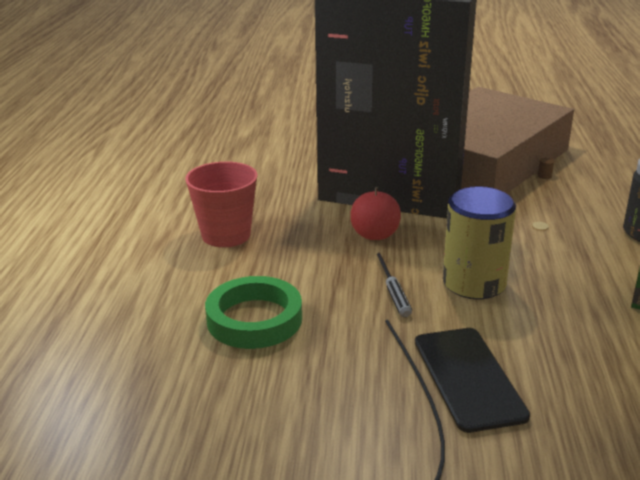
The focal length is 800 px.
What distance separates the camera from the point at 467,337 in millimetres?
841

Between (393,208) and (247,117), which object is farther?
(247,117)

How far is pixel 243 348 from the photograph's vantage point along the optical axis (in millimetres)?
842

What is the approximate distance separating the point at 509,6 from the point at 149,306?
1519 millimetres

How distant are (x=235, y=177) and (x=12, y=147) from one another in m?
0.478

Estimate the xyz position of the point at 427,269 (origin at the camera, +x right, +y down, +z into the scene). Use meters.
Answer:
(0.130, 0.036, 0.974)

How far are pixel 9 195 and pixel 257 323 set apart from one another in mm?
523

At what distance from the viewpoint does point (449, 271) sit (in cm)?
91.7

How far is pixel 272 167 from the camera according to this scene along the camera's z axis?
1.236 meters

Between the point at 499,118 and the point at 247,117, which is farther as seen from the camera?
the point at 247,117

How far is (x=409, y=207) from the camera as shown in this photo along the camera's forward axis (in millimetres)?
1094

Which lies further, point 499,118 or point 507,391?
point 499,118

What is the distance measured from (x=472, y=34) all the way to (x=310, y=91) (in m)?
0.579

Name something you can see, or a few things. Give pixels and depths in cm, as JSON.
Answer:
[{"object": "can", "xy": [478, 242], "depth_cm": 87.5}]

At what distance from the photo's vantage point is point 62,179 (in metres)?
1.207

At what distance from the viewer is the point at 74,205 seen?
113.2 centimetres

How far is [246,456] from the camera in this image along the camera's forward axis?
27.87 inches

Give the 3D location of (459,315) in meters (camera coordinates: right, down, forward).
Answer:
(0.154, 0.083, 0.890)
